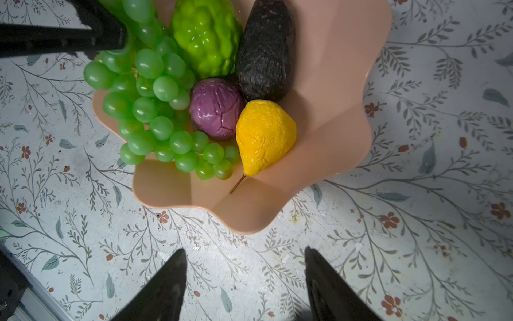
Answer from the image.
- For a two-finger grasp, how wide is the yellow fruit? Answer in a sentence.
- Edge to edge, the yellow fruit spans 5.0 centimeters.
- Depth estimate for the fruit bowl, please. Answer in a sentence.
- From the viewpoint of this photo, the fruit bowl is 15.3 centimeters away.
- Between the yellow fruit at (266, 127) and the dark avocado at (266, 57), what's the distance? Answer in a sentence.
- Measured point to point, the yellow fruit at (266, 127) and the dark avocado at (266, 57) are 5.6 centimeters apart.
